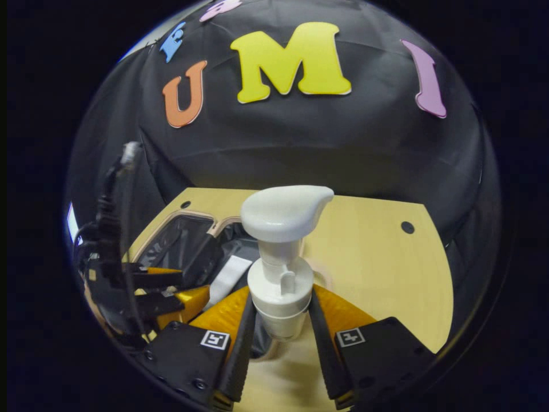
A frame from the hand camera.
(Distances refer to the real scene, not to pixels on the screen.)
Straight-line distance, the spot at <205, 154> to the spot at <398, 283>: 80.1 centimetres.
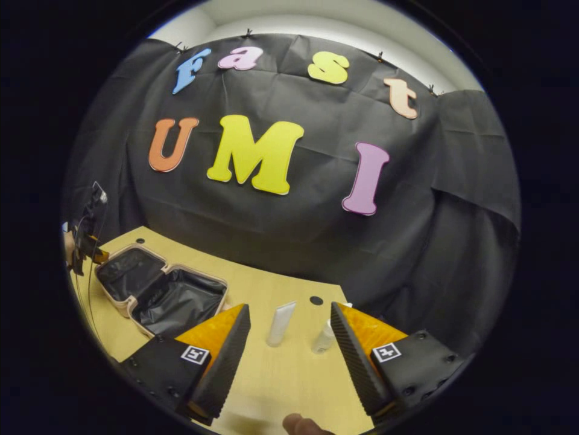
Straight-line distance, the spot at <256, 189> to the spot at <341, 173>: 34.6 centimetres.
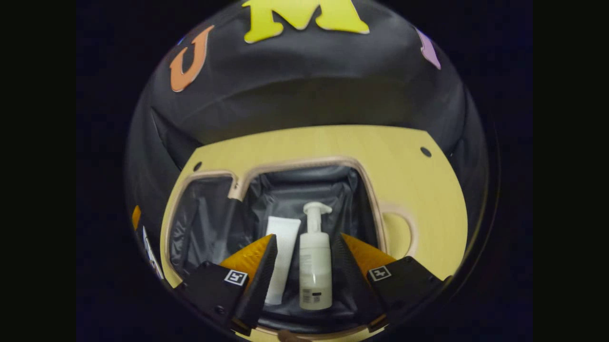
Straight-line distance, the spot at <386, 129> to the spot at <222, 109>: 57.7 centimetres.
